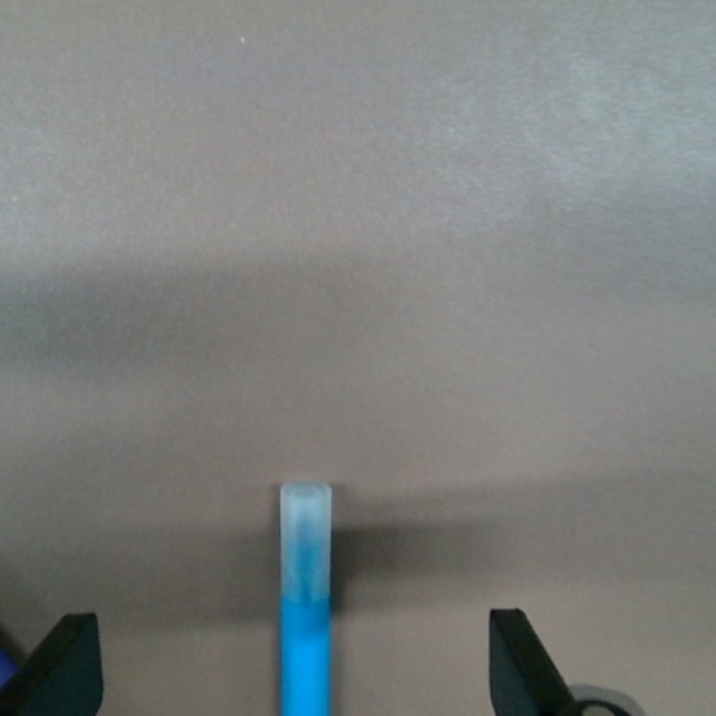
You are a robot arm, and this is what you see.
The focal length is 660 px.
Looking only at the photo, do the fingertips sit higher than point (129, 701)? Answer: Yes.
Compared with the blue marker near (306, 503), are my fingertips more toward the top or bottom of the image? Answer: Bottom.
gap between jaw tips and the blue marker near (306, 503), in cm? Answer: About 3.7 centimeters.
